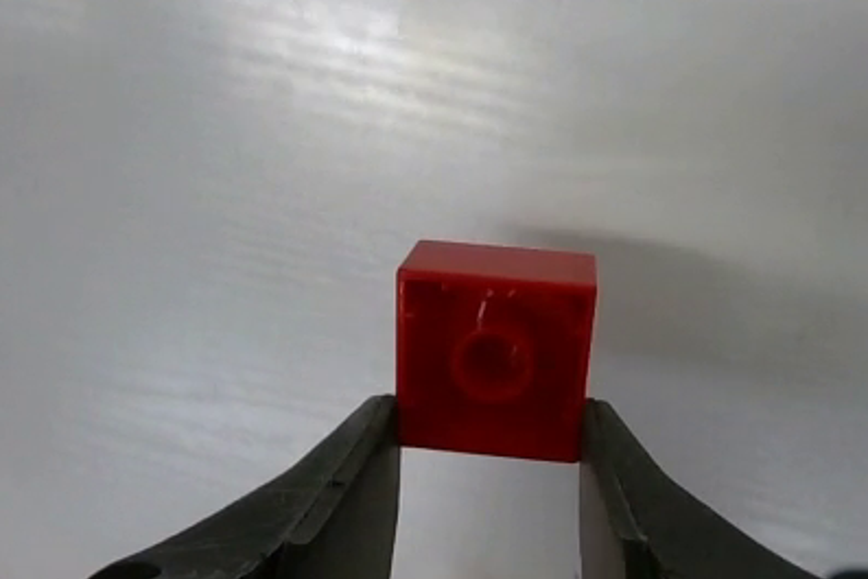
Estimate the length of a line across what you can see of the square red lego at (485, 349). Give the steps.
True size ≈ 3.1 cm
Edge pixels: (397, 342), (589, 359)
Size in pixels = sqrt((589 - 397)^2 + (359 - 342)^2) = 193 px
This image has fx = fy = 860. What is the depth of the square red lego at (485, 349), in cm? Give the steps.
Distance = focal length * true size / size in pixels = 860 * 3.1 / 193 = 13.8 cm
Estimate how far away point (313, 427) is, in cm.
20.5
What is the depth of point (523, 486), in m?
0.205
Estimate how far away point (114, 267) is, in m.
0.199
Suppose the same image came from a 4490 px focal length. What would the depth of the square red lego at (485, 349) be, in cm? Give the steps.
Distance = focal length * true size / size in pixels = 4490 * 3.1 / 193 = 72.1 cm
